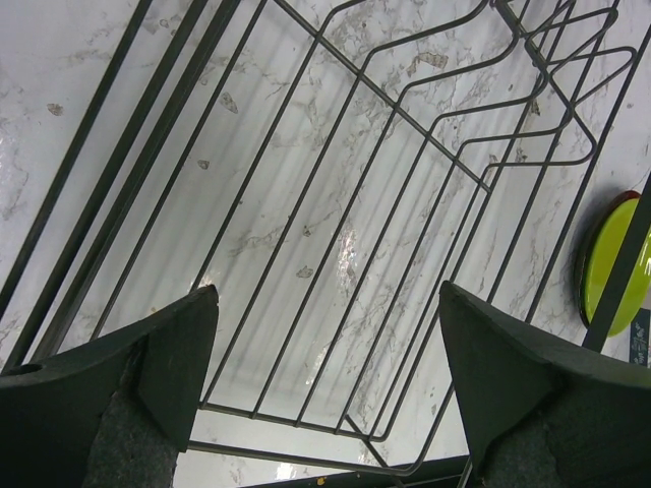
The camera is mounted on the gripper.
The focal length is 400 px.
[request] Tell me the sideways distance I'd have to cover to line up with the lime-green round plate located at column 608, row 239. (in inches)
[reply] right: 11.7in
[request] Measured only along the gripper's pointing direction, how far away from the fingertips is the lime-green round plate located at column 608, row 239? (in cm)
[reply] roughly 19.1cm
